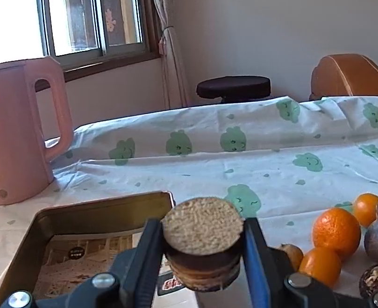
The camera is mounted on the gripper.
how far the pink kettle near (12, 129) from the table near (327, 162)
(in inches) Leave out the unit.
18.9

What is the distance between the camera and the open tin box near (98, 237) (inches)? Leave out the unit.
11.5

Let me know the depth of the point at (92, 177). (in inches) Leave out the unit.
17.2

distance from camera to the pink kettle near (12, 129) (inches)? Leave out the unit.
14.6

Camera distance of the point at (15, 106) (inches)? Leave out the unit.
14.5

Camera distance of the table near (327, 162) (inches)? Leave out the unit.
15.6

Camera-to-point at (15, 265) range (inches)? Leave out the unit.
7.8

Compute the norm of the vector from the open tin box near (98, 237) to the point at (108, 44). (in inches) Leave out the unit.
72.0

